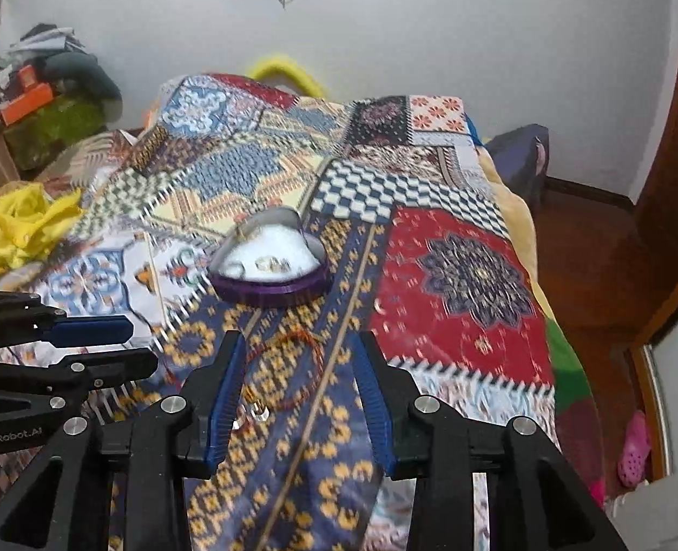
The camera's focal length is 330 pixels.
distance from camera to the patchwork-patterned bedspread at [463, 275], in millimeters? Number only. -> 283
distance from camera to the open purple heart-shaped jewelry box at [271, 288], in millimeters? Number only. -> 253
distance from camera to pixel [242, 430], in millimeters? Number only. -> 194
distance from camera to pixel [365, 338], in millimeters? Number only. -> 115
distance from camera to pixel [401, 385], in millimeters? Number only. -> 91
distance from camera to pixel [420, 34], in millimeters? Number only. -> 1080
